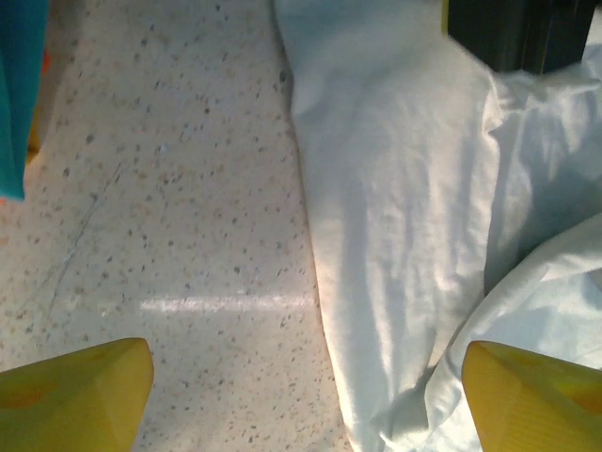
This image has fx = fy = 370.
In three-dimensional space, how far apart are the spot at (183, 282) and the spot at (96, 313) (centimeters)? Answer: Best guess: 4.6 cm.
depth from camera for the spot at (183, 282)
Answer in centimeters. Answer: I'd say 19.7 cm.
What's the 3D distance the spot at (252, 117) to the spot at (150, 41) (centimeters)? Answer: Best guess: 5.5 cm.
